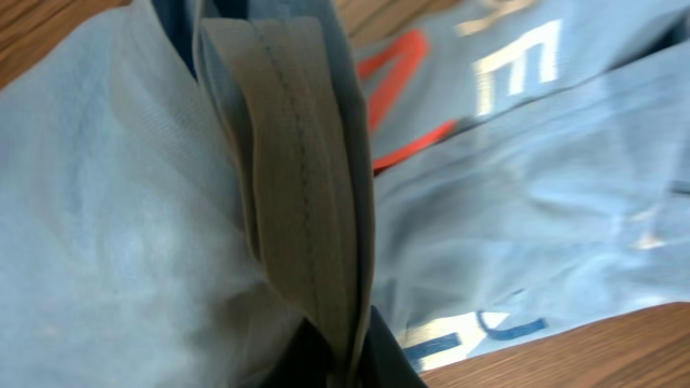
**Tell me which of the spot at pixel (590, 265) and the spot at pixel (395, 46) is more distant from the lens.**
the spot at pixel (590, 265)

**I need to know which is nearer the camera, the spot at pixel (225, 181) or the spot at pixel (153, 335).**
the spot at pixel (225, 181)

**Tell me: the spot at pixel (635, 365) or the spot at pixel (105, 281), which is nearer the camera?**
the spot at pixel (105, 281)

